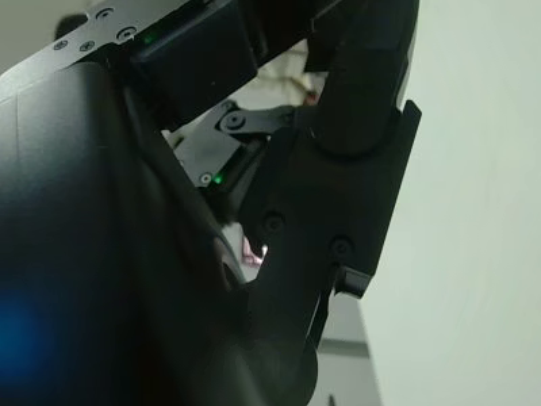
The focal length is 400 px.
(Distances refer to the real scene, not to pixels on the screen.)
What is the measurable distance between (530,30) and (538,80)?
38 millimetres

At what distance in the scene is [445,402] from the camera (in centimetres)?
43.9

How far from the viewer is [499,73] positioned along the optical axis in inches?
12.54

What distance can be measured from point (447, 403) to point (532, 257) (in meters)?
0.223

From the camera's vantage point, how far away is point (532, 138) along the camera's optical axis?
0.280 meters

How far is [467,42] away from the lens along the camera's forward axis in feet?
1.228

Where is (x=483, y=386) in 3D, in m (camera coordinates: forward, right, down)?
(0.358, 0.178, 0.152)

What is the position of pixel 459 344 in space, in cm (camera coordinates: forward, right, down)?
(40.6, 18.0, 13.4)

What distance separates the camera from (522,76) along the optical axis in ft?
0.947

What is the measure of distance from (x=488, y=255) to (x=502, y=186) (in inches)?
2.43

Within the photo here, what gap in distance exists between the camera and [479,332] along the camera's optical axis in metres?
0.363

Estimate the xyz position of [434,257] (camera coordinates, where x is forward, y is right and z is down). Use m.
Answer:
(0.462, 0.182, 0.060)

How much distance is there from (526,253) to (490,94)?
13.2 centimetres

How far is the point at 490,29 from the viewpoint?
33.2cm

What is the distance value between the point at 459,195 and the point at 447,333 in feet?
0.473

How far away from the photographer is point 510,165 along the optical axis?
0.307 metres

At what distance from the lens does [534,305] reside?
28.5 centimetres
